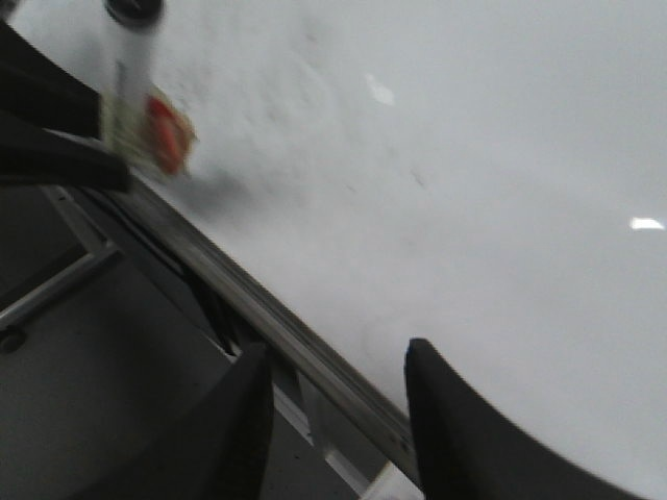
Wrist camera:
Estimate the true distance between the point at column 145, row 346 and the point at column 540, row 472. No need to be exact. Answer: Estimated: 49 in.
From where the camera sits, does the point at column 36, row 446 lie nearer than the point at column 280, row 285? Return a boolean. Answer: False
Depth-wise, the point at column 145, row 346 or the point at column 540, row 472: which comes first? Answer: The point at column 540, row 472, by the look of it.
